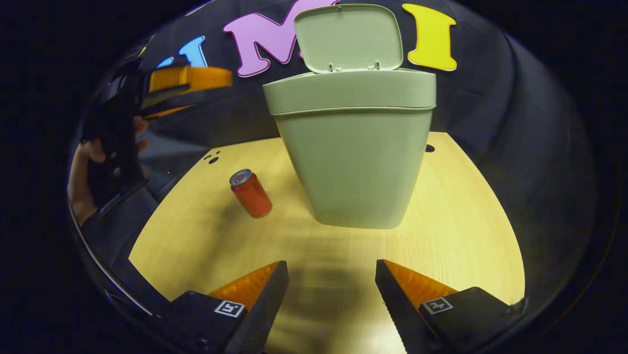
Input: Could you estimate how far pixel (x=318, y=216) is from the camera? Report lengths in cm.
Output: Seen from the camera, pixel (x=318, y=216) lies at a depth of 32.7 cm.
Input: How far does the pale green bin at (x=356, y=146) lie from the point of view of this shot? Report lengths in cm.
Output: Along the camera's viewing axis, the pale green bin at (x=356, y=146) is 19.4 cm out.
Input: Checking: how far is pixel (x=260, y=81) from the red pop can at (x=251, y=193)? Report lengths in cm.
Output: Between pixel (x=260, y=81) and the red pop can at (x=251, y=193), the distance is 40.7 cm.
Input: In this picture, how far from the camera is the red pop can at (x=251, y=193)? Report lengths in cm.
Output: The distance from the camera to the red pop can at (x=251, y=193) comes out to 34.5 cm.
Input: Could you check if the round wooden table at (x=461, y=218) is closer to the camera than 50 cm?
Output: Yes.
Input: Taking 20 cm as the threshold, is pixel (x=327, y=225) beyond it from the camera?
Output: Yes.
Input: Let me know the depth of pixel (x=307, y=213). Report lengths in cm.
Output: From the lens, pixel (x=307, y=213) is about 36.9 cm away.
